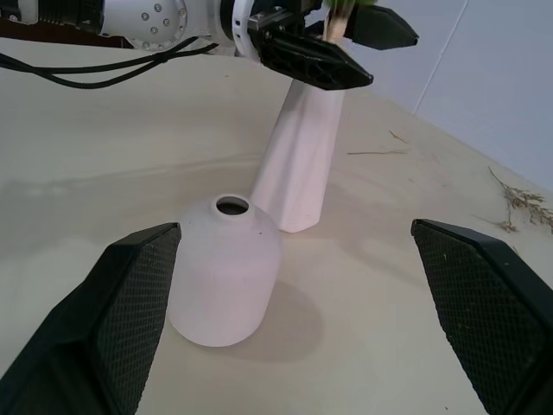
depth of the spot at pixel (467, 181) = 0.53 m
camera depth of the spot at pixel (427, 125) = 0.73 m
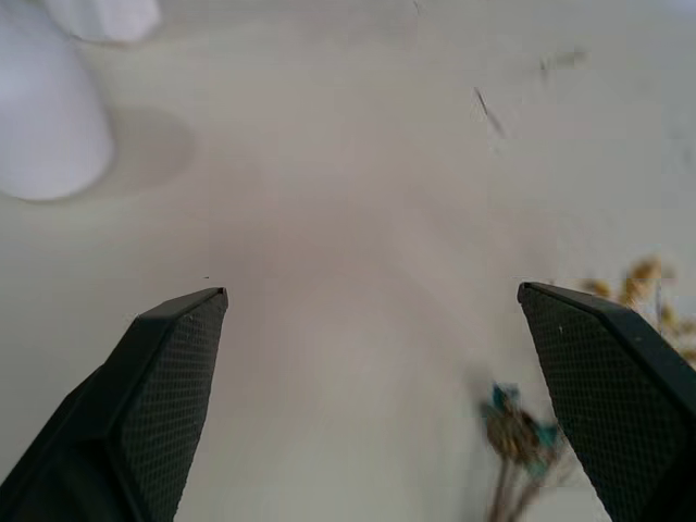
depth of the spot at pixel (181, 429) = 0.07 m
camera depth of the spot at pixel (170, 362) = 0.07 m
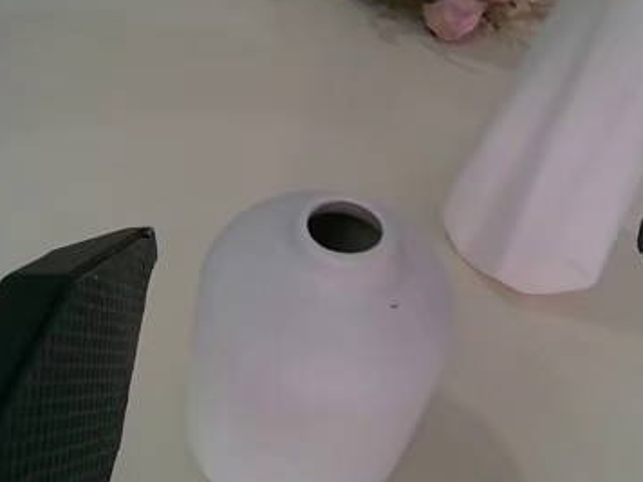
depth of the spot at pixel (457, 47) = 0.43 m
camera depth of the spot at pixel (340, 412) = 0.18 m
